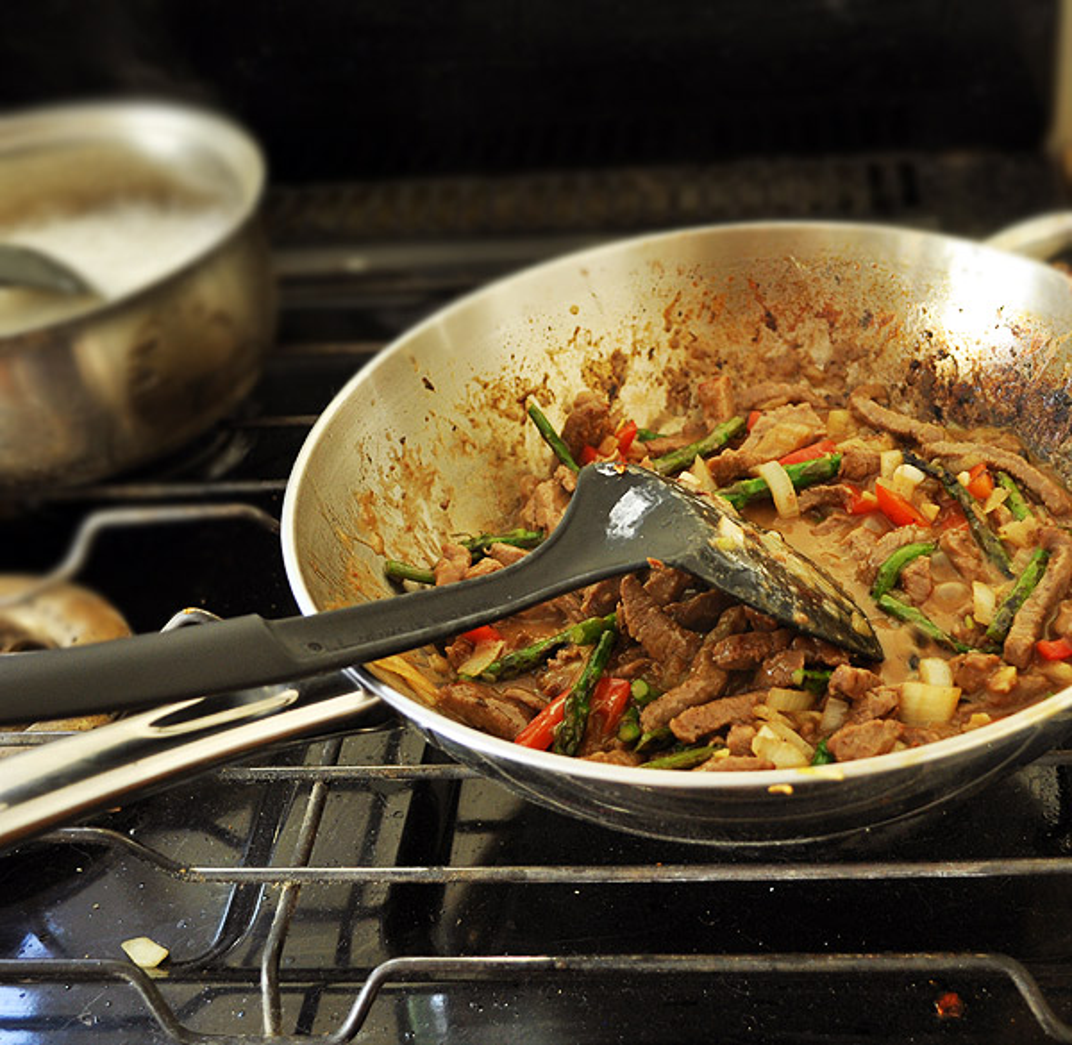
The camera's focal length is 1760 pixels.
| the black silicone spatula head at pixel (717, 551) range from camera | 532 millimetres. |
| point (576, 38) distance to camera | 769 millimetres. |
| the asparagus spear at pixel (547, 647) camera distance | 583 millimetres. |
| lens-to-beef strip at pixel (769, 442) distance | 643 millimetres. |
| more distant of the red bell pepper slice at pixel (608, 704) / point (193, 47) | Point (193, 47). |
